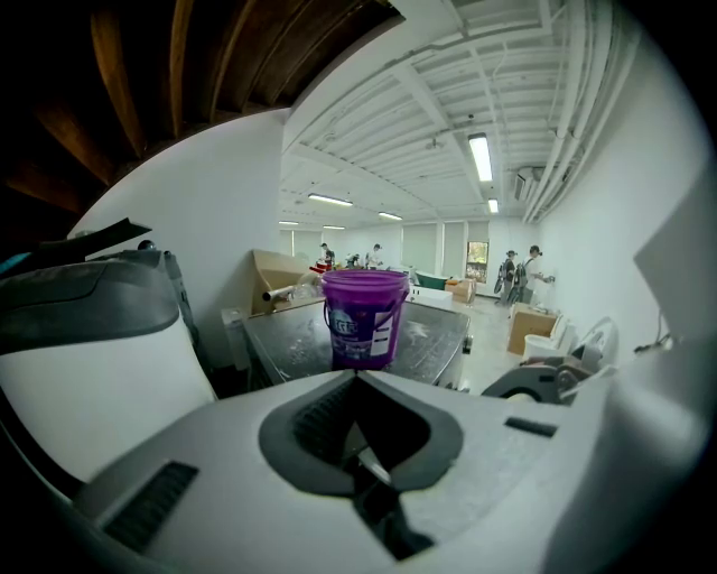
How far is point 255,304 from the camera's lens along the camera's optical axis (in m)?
1.09

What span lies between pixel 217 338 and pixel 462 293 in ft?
16.61

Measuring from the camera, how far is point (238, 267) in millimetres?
1201

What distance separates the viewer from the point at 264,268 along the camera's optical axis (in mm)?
1175

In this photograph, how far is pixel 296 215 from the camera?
476.4 cm

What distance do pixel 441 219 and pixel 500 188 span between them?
232.8 centimetres

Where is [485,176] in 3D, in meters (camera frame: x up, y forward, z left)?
(1.559, 1.780, -1.834)

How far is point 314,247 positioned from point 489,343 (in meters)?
4.99

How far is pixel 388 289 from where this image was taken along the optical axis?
0.25m

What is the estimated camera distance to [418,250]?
519.6 cm

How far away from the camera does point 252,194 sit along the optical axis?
46.13 inches

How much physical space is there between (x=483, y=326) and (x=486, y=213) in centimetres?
361.2

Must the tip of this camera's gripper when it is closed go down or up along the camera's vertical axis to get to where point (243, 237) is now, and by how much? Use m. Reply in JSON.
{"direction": "up", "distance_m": 0.457}

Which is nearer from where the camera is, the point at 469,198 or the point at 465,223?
the point at 469,198

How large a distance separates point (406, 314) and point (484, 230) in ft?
18.80

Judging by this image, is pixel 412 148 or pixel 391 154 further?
pixel 391 154

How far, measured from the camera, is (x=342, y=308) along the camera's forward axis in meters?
0.27

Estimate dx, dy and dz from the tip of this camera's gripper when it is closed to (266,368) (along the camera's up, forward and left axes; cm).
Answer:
(-9.6, 16.2, 17.2)

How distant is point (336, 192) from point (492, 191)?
11.803 feet

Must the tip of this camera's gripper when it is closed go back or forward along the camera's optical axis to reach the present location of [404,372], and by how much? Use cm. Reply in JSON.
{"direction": "forward", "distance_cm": 16.3}

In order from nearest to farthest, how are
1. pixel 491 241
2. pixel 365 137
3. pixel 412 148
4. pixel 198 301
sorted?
pixel 198 301 < pixel 365 137 < pixel 412 148 < pixel 491 241

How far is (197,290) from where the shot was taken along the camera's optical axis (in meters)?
0.98

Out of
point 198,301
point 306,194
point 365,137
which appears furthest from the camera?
point 306,194

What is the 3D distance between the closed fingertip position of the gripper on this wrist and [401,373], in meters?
0.20

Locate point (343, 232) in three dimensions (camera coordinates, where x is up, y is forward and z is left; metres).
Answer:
(1.689, 5.092, 0.382)

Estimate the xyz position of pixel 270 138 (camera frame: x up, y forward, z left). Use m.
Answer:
(1.339, 1.131, 0.766)

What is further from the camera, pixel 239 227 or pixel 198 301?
pixel 239 227
